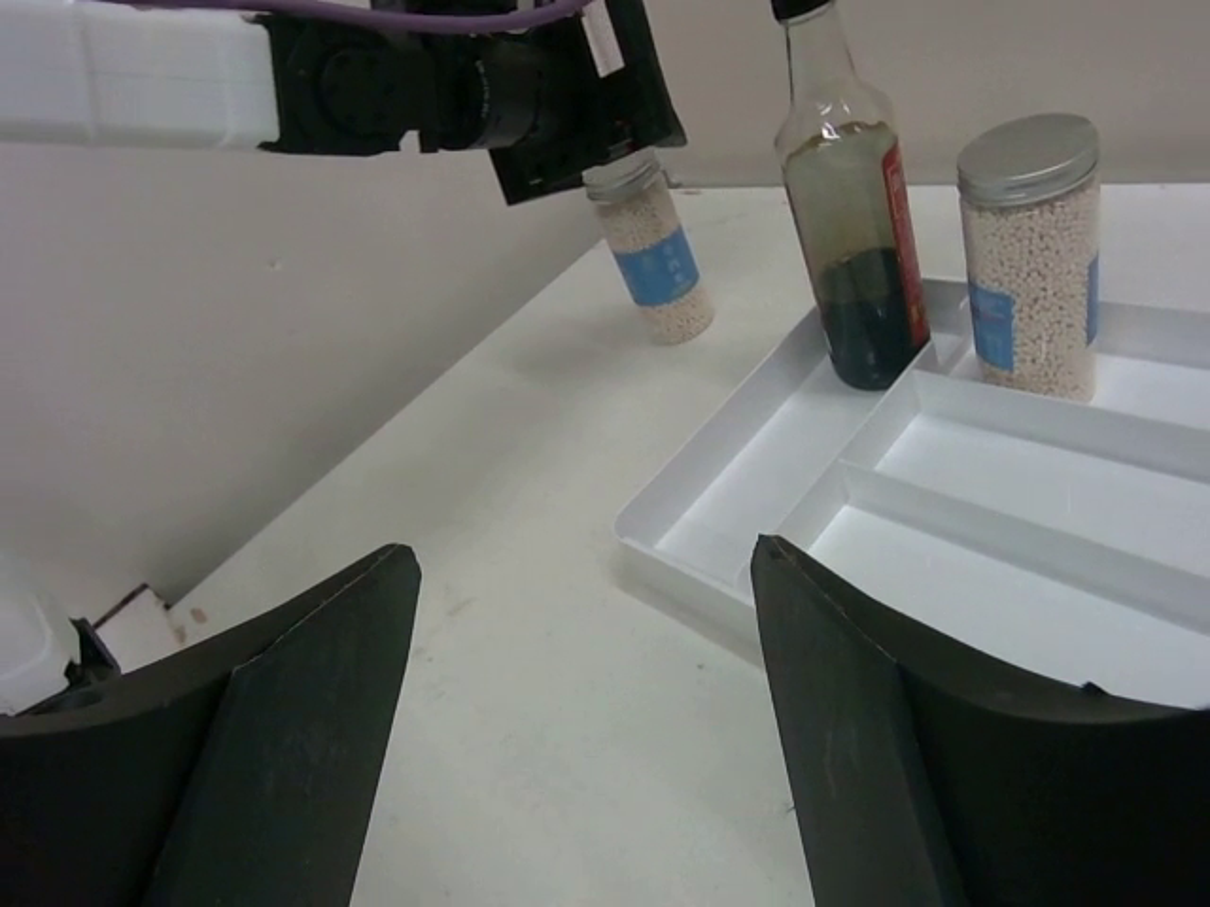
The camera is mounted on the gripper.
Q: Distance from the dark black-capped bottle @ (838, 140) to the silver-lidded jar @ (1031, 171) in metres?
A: 0.096
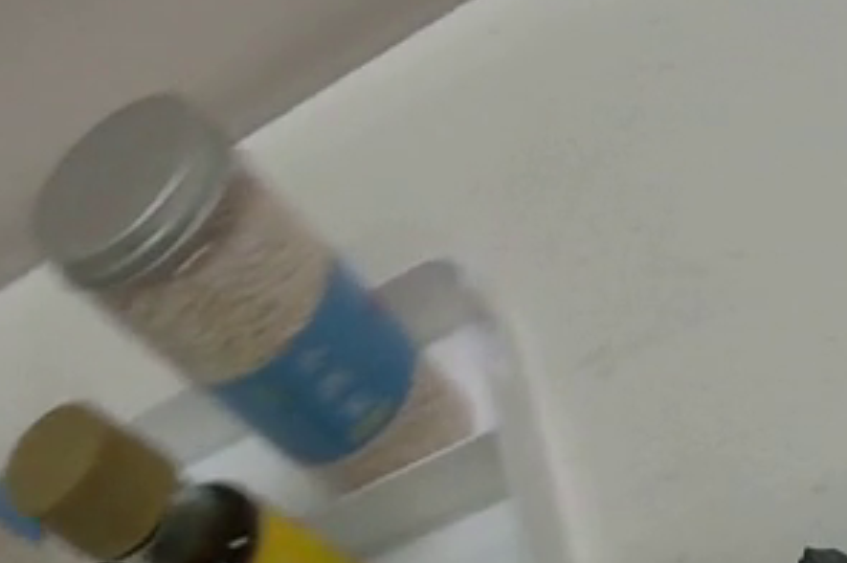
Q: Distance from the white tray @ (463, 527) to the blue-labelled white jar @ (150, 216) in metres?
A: 0.148
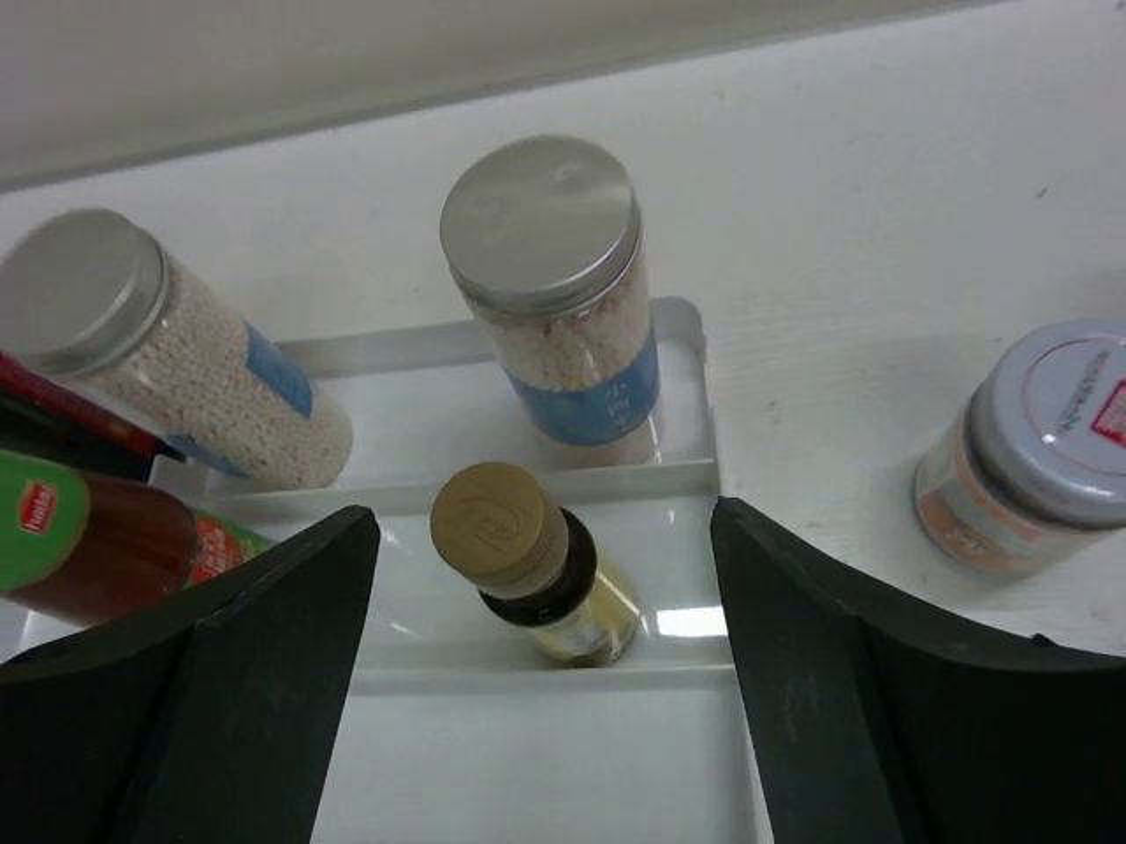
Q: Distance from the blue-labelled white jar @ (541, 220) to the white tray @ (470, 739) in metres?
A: 0.209
